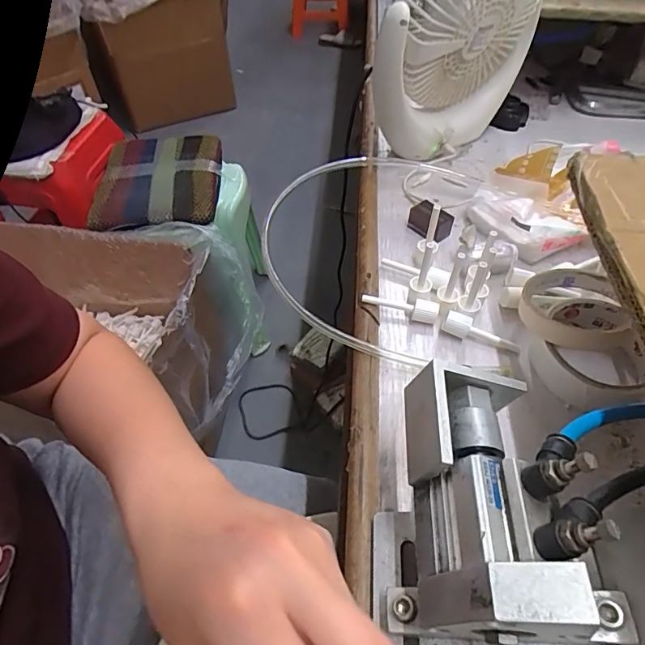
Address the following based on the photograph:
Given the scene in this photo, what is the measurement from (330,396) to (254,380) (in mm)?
216

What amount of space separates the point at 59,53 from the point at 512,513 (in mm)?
2112

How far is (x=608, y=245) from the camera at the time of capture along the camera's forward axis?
0.255 metres

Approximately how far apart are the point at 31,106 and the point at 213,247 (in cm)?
59.2

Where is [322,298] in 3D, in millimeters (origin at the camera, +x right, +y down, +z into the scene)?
(-1, -79, 1515)

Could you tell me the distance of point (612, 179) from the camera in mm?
285

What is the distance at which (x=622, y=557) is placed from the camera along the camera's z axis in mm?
226

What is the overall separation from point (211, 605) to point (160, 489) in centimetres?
8.0

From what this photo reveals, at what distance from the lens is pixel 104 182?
0.966 metres

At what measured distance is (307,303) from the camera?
5.042 ft

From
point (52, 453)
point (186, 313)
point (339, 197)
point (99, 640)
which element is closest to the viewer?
point (99, 640)

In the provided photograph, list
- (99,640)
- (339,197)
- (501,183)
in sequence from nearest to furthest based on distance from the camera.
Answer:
(99,640)
(501,183)
(339,197)

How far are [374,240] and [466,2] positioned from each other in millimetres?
230

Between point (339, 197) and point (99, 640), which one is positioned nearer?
point (99, 640)

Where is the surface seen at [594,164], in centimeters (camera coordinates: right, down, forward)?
(17.6, -10.2, 29.6)

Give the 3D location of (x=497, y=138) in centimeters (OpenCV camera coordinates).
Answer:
(22.5, -23.5, 58.5)

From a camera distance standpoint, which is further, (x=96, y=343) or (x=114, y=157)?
(x=114, y=157)

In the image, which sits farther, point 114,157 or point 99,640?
point 114,157

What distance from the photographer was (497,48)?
50.0 centimetres

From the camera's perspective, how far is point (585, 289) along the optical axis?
383mm

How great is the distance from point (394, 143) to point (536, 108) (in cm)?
22.3

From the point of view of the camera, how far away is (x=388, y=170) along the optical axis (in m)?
0.533

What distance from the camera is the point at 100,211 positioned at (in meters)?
0.923
